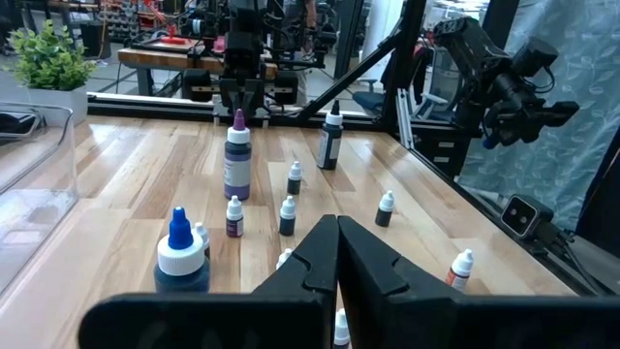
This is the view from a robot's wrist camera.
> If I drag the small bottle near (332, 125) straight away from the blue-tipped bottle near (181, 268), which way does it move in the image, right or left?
right
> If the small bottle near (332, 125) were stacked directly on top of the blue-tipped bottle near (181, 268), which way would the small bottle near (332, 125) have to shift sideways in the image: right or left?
left
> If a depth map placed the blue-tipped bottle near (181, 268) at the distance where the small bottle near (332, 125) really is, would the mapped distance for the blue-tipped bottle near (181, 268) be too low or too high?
too high
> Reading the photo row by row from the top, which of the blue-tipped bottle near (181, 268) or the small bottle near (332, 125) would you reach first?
the small bottle
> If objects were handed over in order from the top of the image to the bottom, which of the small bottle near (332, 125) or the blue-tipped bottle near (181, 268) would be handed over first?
the small bottle
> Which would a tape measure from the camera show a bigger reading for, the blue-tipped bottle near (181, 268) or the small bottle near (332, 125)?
the small bottle
